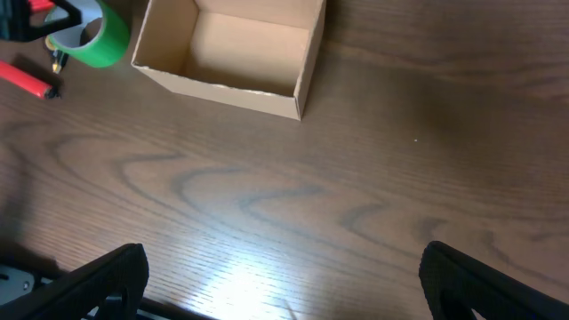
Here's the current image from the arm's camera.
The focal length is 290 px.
> need to line the fingers up with the box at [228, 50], which way, left or right?
left
> need to line the fingers up with the green tape roll, which way, left or right?
left
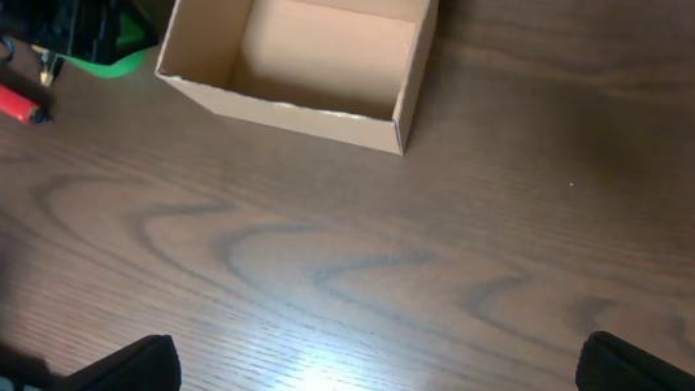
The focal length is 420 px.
> need to line the fingers up with the box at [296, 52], which way, left or right?
left
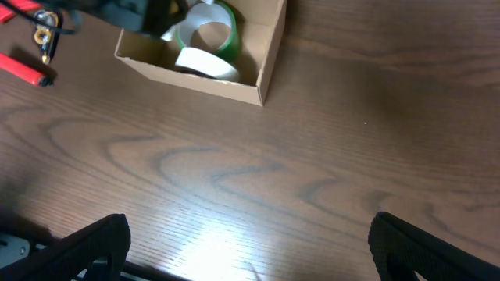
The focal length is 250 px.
> need to line the fingers up with the box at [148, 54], which way, left or right?
left
